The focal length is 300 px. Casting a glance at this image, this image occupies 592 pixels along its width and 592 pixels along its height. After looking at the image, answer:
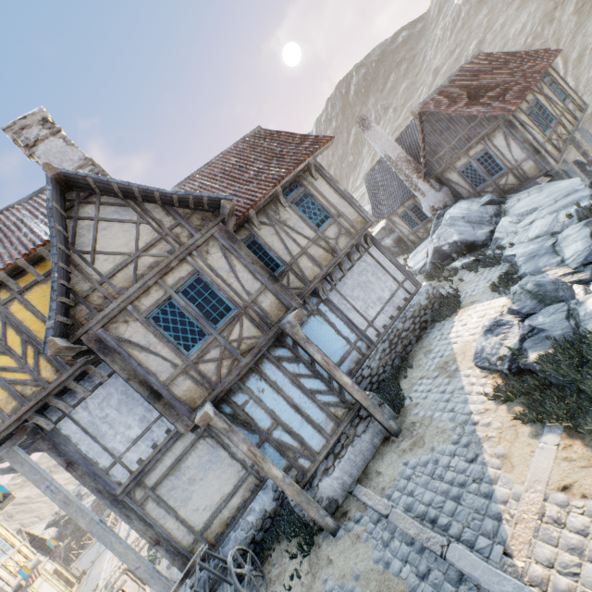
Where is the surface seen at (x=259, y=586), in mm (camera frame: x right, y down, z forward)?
(-888, 7072, 7195)

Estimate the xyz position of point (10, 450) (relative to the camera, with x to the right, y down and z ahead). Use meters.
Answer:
(-7.08, 3.85, 7.35)

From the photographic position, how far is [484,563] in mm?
4051

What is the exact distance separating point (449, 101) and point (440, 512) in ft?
52.4

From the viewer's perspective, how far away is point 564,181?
10.8m

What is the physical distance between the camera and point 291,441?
722 centimetres

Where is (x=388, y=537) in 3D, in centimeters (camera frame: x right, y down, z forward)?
(173, 451, 552)

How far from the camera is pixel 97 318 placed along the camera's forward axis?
6453mm

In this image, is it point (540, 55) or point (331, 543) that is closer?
point (331, 543)

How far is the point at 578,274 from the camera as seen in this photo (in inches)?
262

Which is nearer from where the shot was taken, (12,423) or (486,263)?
(12,423)

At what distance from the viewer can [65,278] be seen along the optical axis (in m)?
6.25

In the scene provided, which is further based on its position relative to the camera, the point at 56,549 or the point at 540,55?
the point at 56,549

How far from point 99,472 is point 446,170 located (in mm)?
18512

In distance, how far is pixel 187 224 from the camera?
24.3ft

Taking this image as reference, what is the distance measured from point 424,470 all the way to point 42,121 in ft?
50.0

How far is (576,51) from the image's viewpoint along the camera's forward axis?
32.2m

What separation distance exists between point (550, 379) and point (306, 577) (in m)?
6.32

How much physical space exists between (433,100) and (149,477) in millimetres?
18575

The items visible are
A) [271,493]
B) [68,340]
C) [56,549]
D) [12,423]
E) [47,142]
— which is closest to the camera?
[68,340]

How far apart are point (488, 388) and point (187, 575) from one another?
7.82 m

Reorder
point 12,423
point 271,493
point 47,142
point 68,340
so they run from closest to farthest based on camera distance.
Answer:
point 68,340, point 12,423, point 271,493, point 47,142

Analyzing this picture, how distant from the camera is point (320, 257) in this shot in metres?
9.54
